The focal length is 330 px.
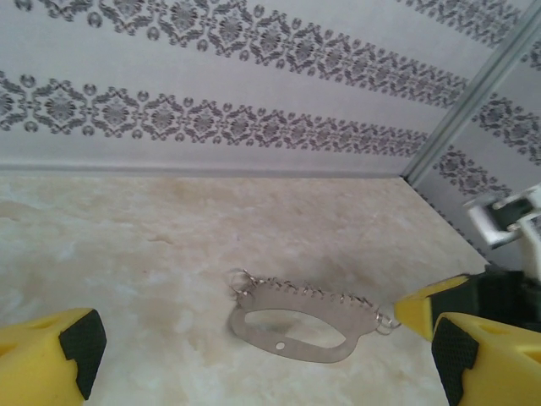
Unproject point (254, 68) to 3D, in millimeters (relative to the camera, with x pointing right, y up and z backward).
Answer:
(-14, 191, -462)

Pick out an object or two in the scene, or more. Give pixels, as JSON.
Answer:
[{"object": "keyring", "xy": [292, 326]}]

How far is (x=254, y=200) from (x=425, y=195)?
1.732 ft

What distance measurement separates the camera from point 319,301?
33.3 cm

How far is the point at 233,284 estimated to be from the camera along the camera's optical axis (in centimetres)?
37.7

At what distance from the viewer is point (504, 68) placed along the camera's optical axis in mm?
664

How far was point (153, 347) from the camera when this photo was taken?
294 millimetres

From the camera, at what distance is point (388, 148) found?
2.434 feet

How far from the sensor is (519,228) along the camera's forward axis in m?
0.237

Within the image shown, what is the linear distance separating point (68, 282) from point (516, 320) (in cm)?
37.0

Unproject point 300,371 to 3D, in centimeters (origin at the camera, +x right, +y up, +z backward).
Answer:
(3.5, -16.4, -32.8)

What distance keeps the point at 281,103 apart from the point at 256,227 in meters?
0.206

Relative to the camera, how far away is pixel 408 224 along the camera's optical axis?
0.630 metres

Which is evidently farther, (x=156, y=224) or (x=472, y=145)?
(x=472, y=145)

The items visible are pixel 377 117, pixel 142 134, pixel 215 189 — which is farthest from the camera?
pixel 377 117

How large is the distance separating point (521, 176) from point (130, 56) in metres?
0.733

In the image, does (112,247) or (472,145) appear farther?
(472,145)

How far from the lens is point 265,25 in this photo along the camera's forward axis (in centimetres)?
42.8
